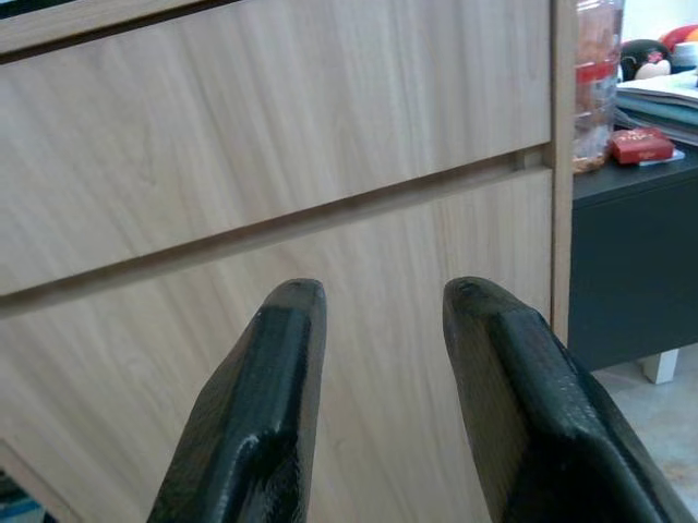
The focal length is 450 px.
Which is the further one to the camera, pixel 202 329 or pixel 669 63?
pixel 669 63

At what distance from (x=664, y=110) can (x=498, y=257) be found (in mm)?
504

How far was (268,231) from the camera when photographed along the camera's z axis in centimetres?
35.3

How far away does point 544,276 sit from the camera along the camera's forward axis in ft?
1.355

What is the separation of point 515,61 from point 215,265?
0.272m

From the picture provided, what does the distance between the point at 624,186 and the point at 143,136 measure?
1.869 ft

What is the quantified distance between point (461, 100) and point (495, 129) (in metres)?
0.037

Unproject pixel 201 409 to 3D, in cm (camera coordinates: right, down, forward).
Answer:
(-2.1, 2.2, 6.3)

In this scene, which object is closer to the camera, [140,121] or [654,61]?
[140,121]

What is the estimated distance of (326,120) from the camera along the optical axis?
31.4 cm

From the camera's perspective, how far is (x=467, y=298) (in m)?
0.086

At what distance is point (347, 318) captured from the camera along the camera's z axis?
400mm

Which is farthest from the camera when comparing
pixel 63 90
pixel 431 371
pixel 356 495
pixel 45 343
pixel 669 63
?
pixel 669 63

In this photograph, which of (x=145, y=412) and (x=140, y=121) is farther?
(x=145, y=412)

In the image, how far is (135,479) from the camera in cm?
45.6

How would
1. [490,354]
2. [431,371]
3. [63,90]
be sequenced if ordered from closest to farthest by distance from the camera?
1. [490,354]
2. [63,90]
3. [431,371]

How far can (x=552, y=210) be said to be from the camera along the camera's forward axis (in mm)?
383

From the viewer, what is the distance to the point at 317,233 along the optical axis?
0.356 m

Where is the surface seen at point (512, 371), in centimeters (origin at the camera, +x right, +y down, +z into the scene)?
(2.3, 1.6, 6.3)

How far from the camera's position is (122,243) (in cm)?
33.3

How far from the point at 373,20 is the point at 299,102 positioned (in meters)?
0.072

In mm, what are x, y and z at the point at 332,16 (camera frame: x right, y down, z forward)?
(-11, -155, 283)

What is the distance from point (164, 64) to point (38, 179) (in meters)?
0.119
